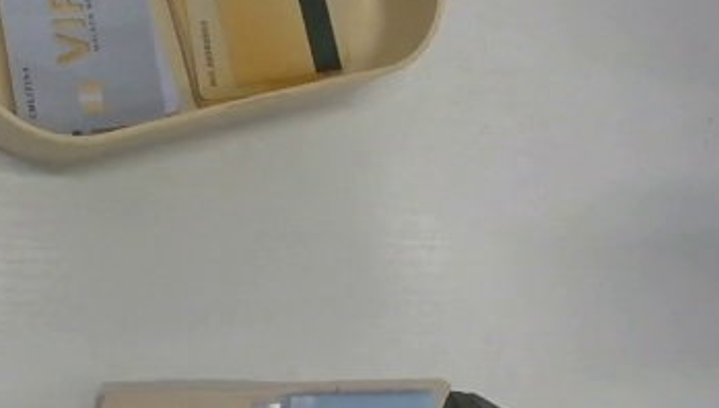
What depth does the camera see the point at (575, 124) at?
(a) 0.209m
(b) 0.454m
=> (b) 0.454m
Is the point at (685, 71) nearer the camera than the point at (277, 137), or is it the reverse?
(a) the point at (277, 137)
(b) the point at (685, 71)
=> (a) the point at (277, 137)
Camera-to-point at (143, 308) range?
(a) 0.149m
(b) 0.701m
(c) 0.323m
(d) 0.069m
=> (c) 0.323m
